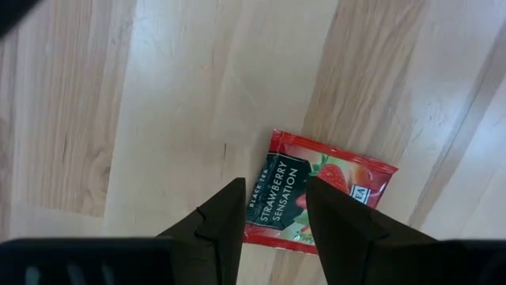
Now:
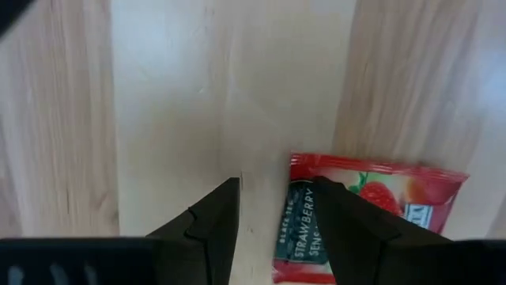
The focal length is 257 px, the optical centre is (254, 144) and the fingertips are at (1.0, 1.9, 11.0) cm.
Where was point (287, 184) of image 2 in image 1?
[265, 156]
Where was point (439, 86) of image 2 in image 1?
[385, 95]
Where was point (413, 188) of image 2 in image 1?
[359, 174]
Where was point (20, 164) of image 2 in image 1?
[26, 109]
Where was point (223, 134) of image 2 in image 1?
[216, 112]
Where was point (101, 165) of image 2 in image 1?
[103, 121]
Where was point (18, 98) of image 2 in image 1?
[38, 47]
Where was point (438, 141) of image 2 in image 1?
[380, 138]
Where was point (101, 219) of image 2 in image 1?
[93, 171]
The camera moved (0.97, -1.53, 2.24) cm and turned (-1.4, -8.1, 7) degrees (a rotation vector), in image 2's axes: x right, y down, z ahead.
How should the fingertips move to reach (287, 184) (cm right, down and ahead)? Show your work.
Same point in image 1: (265, 156)
Lens distortion: small
Corrected for the turn = (265, 156) rotated by (1.4, 8.1, -7) degrees = (303, 146)
Disparity in y = 146 − 184 = -38 px
Pixels from centre = 146 − 144 = 2 px
Depth = (focal length × move down − pixels from centre × move ahead) / disparity = (257 × (-1.53) − 2 × 2.24) / (-38) = (-393.21 − 4.48) / (-38) = -397.69 / (-38) = 10.5 cm
Right of the camera = (x − centre x) × depth / focal length = (287 − 254) × 10.5 / 257 = 1.3 cm
Down from the camera = (y − centre y) × depth / focal length = (184 − 144) × 10.5 / 257 = 1.6 cm
From the fingertips = (right, down, depth) − fingertips = (1.3, 1.6, 10.5) − (1.0, 1.9, 11.0) = (0.3, -0.3, -0.5) cm
Between the fingers? yes
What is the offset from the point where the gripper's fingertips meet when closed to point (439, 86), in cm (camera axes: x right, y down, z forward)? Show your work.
Same point in image 1: (385, 95)
Lens distortion: small
Corrected for the turn = (385, 95) rotated by (1.4, 8.1, -7) degrees = (427, 64)
Disparity in y = 64 − 86 = -22 px
Pixels from centre = 64 − 144 = -80 px
Depth = (focal length × move down − pixels from centre × move ahead) / disparity = (257 × (-1.53) − (-80) × 2.24) / (-22) = (-393.21 − (-179.2)) / (-22) = -214.01 / (-22) = 9.7 cm
Right of the camera = (x − centre x) × depth / focal length = (439 − 254) × 9.7 / 257 = 7.0 cm
Down from the camera = (y − centre y) × depth / focal length = (86 − 144) × 9.7 / 257 = -2.2 cm
From the fingertips = (right, down, depth) − fingertips = (7.0, -2.2, 9.7) − (1.0, 1.9, 11.0) = (6.0, -4.1, -1.3) cm
Between the fingers? no
